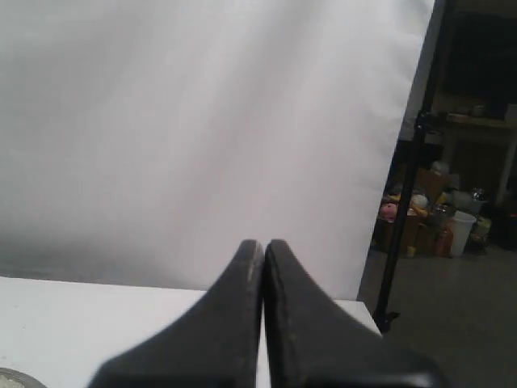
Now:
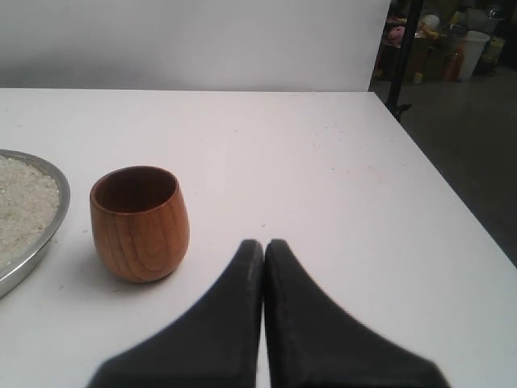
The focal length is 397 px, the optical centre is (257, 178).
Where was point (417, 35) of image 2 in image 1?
[408, 213]
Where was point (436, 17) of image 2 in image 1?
[424, 197]
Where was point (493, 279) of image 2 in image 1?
out of view
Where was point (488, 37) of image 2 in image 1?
[474, 218]
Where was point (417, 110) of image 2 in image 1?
[411, 285]
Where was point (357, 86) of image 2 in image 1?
[347, 294]
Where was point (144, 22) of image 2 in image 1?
[157, 226]
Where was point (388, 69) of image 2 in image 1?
[381, 241]
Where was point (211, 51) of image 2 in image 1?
[213, 253]
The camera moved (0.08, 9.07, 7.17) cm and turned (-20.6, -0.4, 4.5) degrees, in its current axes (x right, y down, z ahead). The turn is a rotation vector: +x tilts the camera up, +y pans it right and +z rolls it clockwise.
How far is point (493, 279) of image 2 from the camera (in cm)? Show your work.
Same point in image 1: out of view, so can't triangulate
Depth by eye ≈ 35.8 cm
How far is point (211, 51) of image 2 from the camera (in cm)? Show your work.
Same point in image 1: (213, 253)
Lens distortion: small
With the camera's turn undone = (213, 253) rotated by (20.6, 0.4, -4.5) degrees = (216, 112)
Disparity in y = 112 - 51 = 61 px
Pixels from centre = 112 - 178 = -66 px
Depth = (focal length * move down - pixels from centre * move ahead) / disparity = (397 * 9.07 - (-66) * 7.17) / 61 = (3600.79 - (-473.22)) / 61 = 4074.01 / 61 = 66.8 cm
